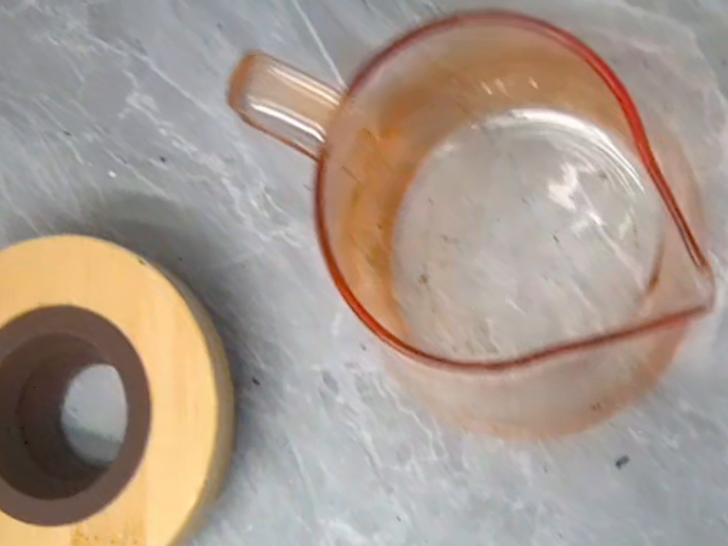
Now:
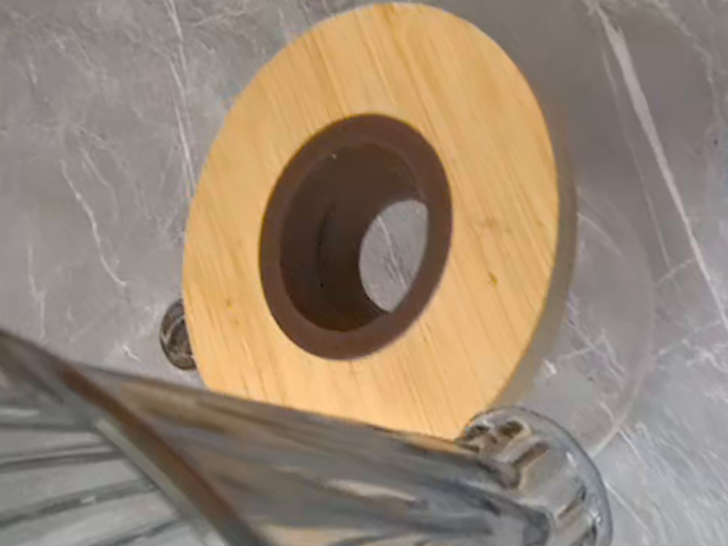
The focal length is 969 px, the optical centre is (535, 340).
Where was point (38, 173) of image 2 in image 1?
out of view
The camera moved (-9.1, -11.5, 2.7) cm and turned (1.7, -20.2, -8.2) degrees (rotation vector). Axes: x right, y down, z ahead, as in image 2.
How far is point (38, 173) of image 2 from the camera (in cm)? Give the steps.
In image 1: out of view, so can't triangulate
Estimated depth ≈ 50.3 cm
